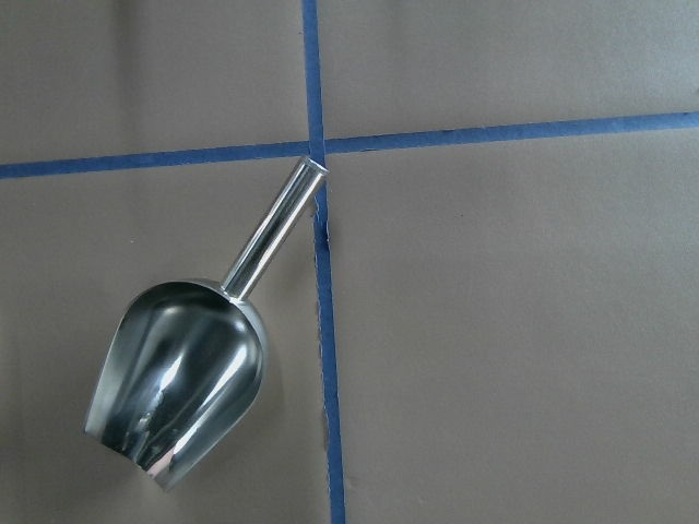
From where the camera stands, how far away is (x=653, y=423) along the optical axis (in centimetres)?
33.4

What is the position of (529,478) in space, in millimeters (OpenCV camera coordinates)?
(119, 146, 338)

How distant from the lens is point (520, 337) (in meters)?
0.340

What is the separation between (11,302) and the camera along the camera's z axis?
0.359 m

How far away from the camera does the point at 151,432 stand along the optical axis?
1.070ft

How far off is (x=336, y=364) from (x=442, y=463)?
3.84 inches

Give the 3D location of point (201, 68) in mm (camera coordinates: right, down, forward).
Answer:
(-105, -135, 354)

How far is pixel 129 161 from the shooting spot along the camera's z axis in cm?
35.6

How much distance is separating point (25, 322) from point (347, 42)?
0.989 ft

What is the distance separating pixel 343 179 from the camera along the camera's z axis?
1.139ft

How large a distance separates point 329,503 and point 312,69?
0.299 m

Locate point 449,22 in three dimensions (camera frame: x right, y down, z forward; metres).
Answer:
(0.067, -0.162, 0.344)

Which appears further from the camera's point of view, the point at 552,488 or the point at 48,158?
the point at 48,158

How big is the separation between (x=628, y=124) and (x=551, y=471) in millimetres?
237

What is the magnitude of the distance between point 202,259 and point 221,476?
5.95 inches

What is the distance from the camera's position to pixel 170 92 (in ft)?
1.164

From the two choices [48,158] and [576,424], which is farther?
[48,158]

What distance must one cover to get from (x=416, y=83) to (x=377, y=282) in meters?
0.139

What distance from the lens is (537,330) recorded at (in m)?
0.339

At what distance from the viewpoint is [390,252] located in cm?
34.5
